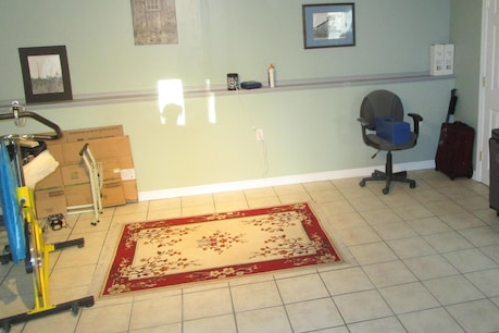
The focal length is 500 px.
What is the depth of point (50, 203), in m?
4.668
